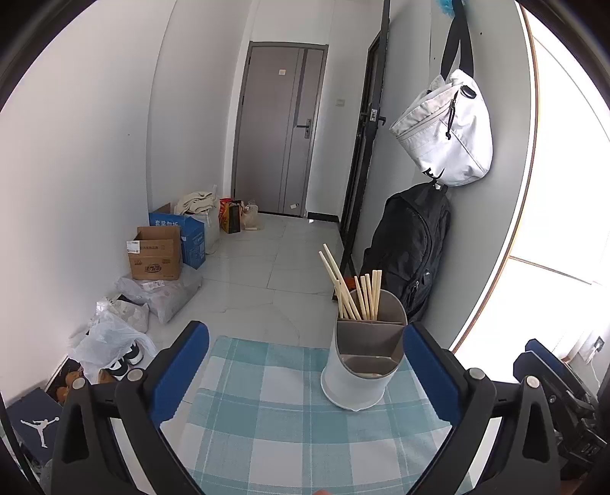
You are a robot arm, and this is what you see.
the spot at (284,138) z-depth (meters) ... 2.24
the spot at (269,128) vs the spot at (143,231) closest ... spot at (143,231)
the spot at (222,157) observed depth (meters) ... 2.20
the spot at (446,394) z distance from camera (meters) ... 0.06
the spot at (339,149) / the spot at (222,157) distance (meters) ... 1.23
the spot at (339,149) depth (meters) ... 2.25
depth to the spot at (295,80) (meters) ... 1.92
